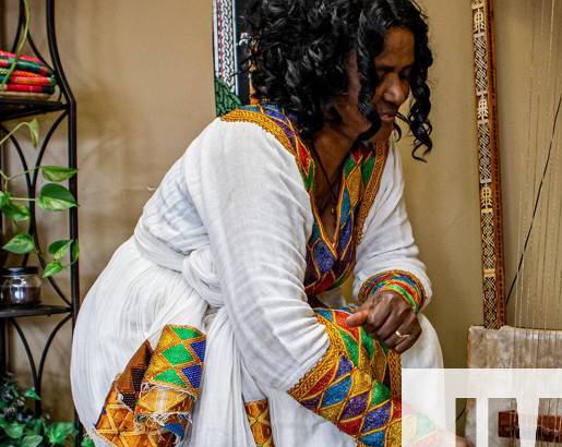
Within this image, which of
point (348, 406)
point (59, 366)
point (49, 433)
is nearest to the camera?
point (348, 406)

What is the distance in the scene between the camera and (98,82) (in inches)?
105

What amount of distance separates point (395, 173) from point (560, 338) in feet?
1.99

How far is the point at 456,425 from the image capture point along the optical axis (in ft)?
8.67

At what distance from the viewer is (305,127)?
6.02 feet

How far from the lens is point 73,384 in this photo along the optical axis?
6.36ft

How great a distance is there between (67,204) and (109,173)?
0.45 meters

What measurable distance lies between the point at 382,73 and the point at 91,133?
1120 mm

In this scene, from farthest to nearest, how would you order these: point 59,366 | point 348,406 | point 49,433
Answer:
point 59,366
point 49,433
point 348,406

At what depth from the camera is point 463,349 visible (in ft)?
8.72

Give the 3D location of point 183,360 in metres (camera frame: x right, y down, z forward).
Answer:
(-0.18, 0.26, 1.72)

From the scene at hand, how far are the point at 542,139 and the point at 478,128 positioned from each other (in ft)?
0.87

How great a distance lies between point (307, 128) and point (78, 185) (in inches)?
41.1

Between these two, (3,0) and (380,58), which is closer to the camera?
(380,58)

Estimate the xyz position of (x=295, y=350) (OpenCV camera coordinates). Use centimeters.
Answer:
(3, 22, 160)

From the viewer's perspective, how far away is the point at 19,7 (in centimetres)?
266

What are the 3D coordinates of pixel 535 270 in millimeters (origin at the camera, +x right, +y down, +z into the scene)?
(724, 136, 2596)

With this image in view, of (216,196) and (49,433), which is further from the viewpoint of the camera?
(49,433)

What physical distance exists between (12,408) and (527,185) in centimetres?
153

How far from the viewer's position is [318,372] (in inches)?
62.9

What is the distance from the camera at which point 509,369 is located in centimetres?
235

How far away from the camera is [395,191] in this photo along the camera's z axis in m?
2.14
